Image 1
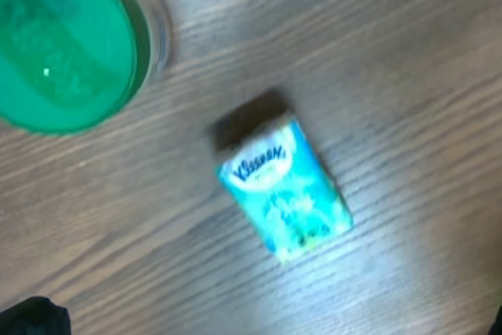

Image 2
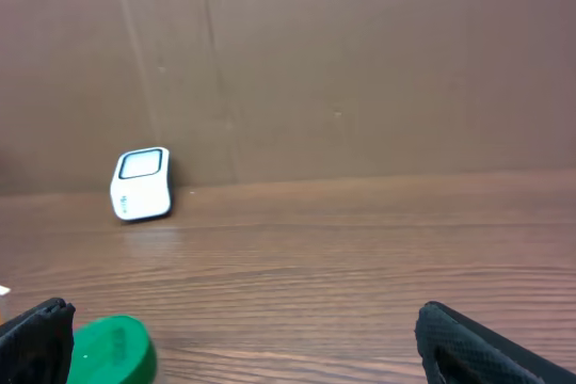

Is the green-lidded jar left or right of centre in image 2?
Left
